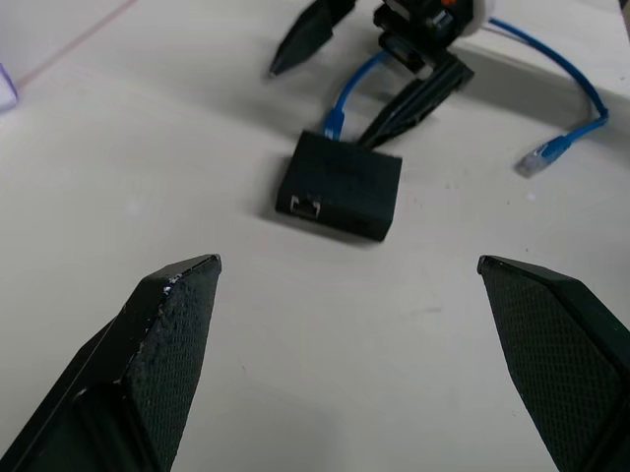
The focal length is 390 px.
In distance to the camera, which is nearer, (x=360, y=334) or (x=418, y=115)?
(x=360, y=334)

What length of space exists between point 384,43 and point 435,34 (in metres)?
0.04

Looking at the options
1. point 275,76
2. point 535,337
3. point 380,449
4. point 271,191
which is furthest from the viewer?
point 275,76

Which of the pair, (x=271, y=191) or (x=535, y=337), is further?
(x=271, y=191)

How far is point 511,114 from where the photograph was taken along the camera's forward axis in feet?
0.85

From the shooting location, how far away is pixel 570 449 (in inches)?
2.58

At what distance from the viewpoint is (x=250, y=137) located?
0.694 feet

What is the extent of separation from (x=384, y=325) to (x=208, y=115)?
0.482 feet

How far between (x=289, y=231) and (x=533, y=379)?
123 mm

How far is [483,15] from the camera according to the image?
22.7 centimetres

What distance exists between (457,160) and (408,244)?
0.07 metres

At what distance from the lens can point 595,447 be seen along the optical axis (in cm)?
6.1

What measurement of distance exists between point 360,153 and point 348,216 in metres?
0.04

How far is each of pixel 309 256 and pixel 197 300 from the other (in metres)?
0.10

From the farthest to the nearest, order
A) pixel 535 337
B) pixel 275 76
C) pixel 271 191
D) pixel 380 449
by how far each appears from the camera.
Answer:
pixel 275 76 → pixel 271 191 → pixel 380 449 → pixel 535 337

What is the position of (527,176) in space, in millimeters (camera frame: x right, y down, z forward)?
(125, -37, 228)

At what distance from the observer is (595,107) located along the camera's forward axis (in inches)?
11.04

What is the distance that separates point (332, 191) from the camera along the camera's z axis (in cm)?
18.0

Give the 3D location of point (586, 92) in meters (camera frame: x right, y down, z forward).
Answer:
(0.203, -0.110, 0.289)

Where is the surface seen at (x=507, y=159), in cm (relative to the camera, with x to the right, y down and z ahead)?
(11.5, -4.8, 23.2)

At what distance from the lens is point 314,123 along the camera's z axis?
0.734 ft

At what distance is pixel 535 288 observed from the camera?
7.8cm

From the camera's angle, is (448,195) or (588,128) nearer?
(448,195)
